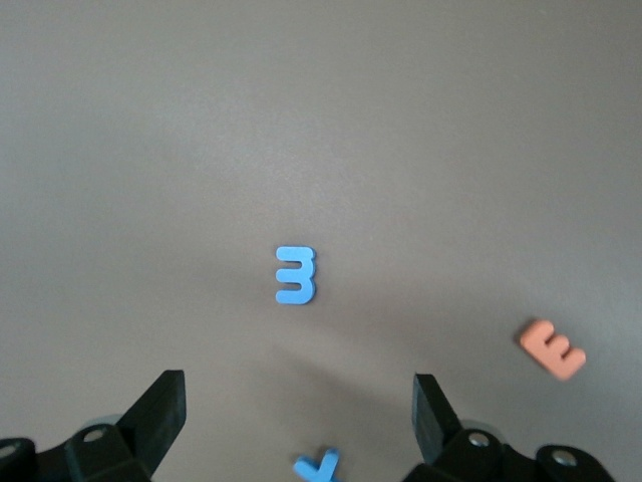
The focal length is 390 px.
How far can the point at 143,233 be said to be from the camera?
0.270m

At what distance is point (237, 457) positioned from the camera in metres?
0.261

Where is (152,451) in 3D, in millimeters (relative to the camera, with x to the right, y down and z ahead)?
(-54, 66, 123)

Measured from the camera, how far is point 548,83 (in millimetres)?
234

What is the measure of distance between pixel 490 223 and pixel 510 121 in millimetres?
64

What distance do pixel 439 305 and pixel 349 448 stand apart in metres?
0.110

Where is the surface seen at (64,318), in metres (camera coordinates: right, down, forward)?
(-0.187, 0.053, 0.278)

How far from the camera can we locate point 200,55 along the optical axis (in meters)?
0.263

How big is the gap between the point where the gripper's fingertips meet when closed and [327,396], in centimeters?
9.6

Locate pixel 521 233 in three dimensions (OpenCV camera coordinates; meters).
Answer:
(0.120, -0.007, 0.236)

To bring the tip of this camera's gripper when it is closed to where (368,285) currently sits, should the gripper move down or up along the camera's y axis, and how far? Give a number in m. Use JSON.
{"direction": "up", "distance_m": 0.037}

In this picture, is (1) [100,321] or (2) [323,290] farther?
(1) [100,321]

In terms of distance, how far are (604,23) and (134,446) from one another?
31.5 centimetres

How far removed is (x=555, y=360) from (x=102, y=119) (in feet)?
1.101

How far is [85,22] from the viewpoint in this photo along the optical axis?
0.901 ft

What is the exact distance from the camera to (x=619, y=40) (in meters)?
0.228

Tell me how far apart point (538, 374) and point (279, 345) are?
0.532ft

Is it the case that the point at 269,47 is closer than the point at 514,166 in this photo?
No

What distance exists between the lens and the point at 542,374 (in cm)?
23.5

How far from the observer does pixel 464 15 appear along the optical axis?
0.240 metres

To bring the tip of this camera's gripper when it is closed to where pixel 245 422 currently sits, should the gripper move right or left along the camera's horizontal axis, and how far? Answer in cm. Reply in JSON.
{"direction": "left", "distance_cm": 4.3}

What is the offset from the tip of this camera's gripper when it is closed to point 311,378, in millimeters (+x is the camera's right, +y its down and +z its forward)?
(2, 25, 90)

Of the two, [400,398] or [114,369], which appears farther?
[114,369]

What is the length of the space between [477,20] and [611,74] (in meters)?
0.085

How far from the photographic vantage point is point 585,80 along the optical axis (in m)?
0.231
